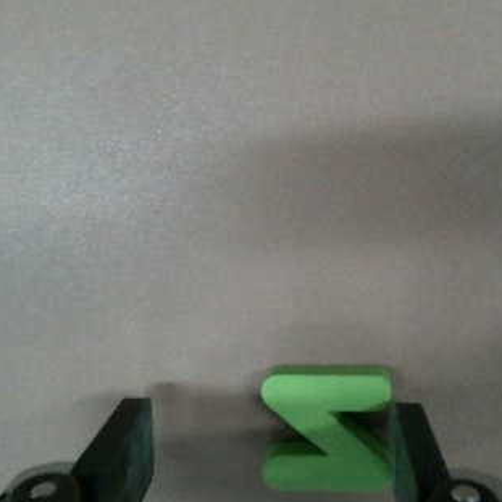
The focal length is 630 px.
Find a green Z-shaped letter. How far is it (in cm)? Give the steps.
Location: (339, 455)
Opposite edges: (326, 367), (326, 489)
Size in pixels = 489 - 367 = 122 px
Actual size ≈ 3.1 cm
Distance from the camera = focal length * actual size / size in pixels = 630 * 3.1 / 122 = 16.0 cm
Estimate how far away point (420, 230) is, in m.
0.158
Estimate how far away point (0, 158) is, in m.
0.160
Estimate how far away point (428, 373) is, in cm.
16.0
